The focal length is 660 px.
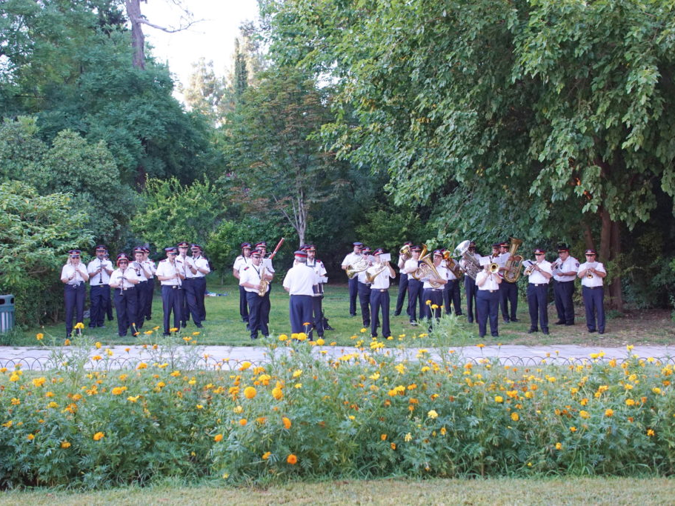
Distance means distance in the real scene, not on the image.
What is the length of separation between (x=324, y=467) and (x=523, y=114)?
430 inches

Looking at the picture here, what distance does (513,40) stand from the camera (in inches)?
473

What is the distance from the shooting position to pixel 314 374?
581cm

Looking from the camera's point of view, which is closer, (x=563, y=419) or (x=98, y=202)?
(x=563, y=419)

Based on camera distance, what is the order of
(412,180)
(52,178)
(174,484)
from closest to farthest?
(174,484)
(412,180)
(52,178)

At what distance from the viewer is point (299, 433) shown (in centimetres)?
510

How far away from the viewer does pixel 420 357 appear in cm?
600

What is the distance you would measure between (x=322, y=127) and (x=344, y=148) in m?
0.81

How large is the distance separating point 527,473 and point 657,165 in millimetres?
9483

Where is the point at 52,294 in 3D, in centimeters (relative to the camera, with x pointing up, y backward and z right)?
(-96, -1526, -662)

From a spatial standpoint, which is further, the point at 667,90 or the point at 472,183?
the point at 472,183

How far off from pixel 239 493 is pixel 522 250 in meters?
15.3

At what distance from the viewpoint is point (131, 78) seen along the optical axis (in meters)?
31.5

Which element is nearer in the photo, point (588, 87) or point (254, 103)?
point (588, 87)

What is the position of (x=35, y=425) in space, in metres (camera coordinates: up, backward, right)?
(-1.41, -5.37, -2.47)

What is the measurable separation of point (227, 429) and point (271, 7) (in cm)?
1516

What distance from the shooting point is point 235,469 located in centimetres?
513

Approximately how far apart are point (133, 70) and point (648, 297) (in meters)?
24.9

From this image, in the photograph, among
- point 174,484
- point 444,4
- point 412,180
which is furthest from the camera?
point 412,180

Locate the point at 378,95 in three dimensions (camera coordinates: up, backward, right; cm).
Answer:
(334, -1403, 86)

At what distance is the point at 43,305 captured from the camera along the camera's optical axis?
14926 millimetres

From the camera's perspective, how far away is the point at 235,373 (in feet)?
23.6

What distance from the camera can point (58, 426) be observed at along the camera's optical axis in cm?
529
